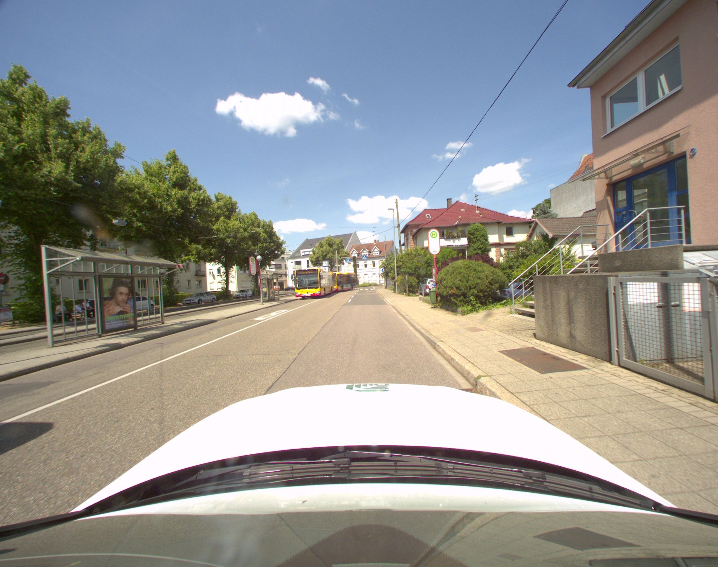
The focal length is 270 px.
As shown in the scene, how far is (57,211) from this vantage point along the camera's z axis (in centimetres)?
1559

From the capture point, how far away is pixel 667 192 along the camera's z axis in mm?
6846

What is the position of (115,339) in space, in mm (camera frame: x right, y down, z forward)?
(-7721, 1746, 8329)

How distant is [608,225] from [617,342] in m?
6.78

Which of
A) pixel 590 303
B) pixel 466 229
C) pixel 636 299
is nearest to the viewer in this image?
pixel 636 299

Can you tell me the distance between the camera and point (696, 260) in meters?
4.28

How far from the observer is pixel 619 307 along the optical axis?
3.70 m

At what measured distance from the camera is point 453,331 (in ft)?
22.6

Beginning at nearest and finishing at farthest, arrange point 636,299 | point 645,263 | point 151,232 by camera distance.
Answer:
1. point 636,299
2. point 645,263
3. point 151,232

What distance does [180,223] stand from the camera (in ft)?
85.9

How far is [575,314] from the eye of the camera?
439 centimetres

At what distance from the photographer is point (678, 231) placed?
6.51 metres

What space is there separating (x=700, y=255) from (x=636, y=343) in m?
2.53

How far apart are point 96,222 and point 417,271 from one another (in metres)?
25.7

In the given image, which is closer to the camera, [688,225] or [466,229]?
[688,225]

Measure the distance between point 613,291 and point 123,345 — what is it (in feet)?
36.8

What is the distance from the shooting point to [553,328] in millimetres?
4892

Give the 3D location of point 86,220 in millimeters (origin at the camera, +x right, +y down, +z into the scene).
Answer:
(-18483, -4061, 17878)

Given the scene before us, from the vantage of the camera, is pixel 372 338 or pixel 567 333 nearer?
pixel 567 333

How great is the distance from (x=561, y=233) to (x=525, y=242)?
378 cm

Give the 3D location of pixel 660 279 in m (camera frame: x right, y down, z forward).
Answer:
(3.35, -0.02, 3.03)

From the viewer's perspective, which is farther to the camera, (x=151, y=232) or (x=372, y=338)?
(x=151, y=232)

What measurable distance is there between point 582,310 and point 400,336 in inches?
160
